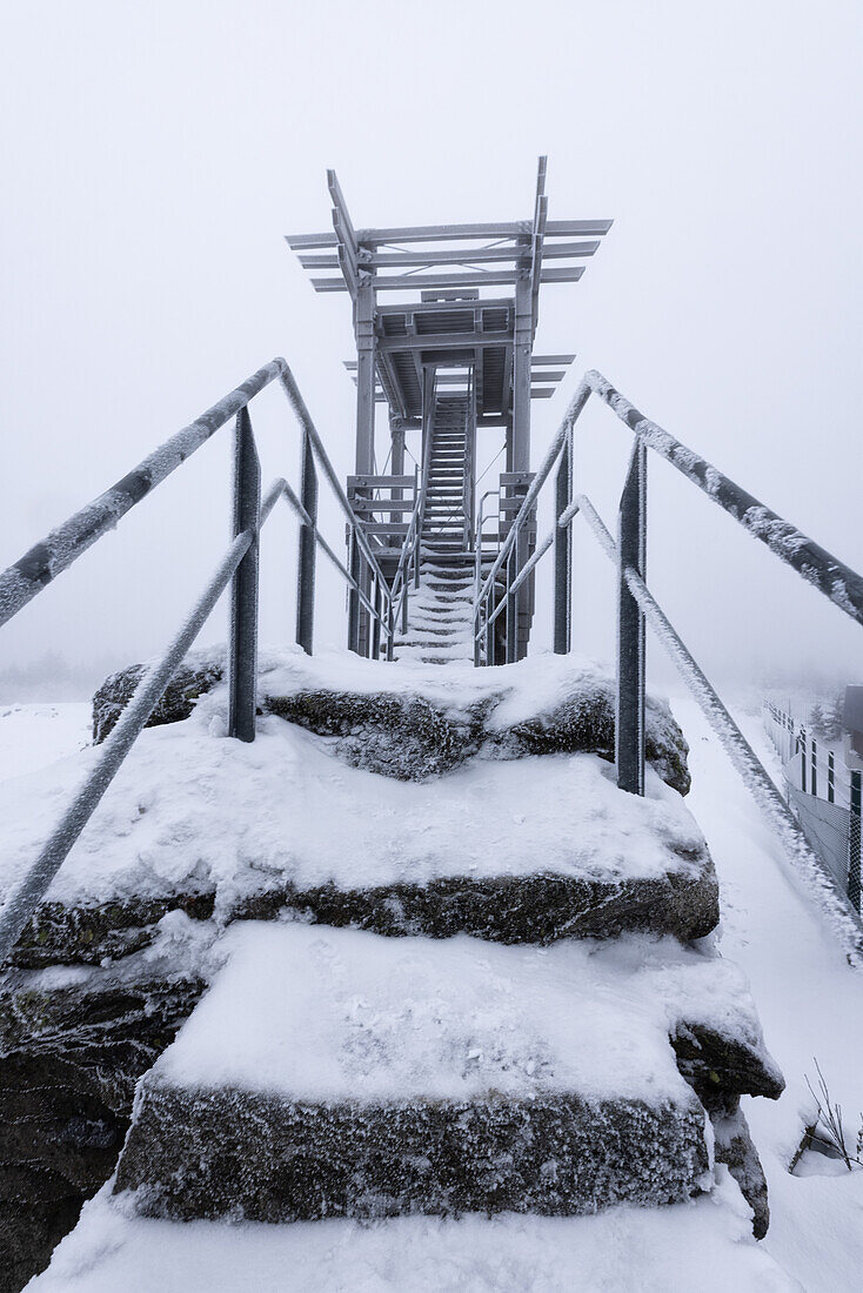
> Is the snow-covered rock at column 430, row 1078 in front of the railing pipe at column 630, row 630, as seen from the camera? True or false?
True
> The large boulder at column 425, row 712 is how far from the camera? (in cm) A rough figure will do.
It's about 248 cm away.
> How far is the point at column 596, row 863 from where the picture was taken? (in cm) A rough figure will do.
Maybe 187 cm.
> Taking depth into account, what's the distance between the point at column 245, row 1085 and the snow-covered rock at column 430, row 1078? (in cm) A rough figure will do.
Close to 36 cm.
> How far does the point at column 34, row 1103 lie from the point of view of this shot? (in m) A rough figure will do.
1.62 m.
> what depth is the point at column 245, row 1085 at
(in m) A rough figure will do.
The point at column 245, row 1085 sits about 1.44 m away.
